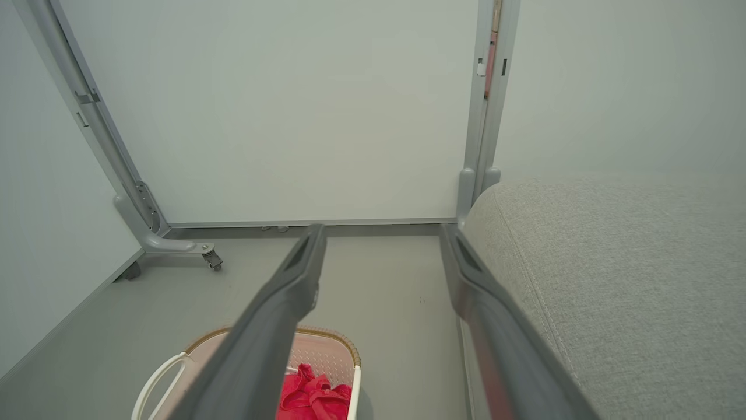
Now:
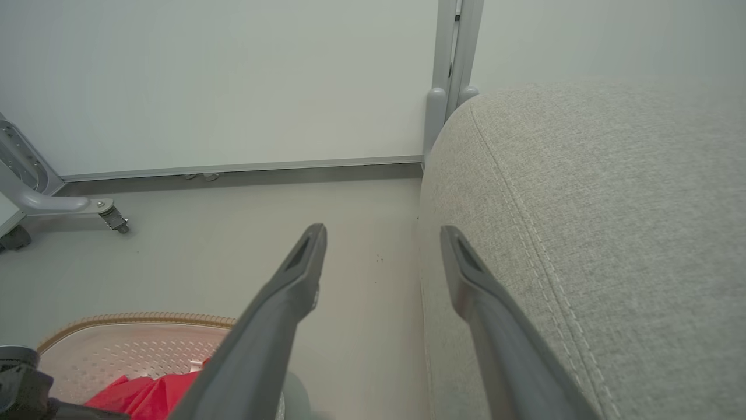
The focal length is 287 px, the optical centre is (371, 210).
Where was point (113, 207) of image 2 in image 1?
[213, 250]
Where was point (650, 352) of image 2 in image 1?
[579, 321]
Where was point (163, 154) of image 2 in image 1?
[253, 211]
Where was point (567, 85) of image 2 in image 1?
[556, 181]
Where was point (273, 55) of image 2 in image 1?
[348, 145]
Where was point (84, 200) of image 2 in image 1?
[192, 243]
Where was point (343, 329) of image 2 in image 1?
[396, 354]
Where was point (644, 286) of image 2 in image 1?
[580, 294]
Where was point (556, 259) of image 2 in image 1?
[539, 283]
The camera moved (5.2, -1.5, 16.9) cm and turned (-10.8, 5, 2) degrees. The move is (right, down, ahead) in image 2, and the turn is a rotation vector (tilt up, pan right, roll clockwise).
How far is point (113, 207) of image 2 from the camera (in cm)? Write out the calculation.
Match in image 1: (213, 250)
Lens distortion: too large to triangulate
Estimated depth ≈ 62.8 cm
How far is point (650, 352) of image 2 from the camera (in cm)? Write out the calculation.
Match in image 1: (579, 321)
Lens distortion: too large to triangulate
Estimated depth ≈ 11.0 cm
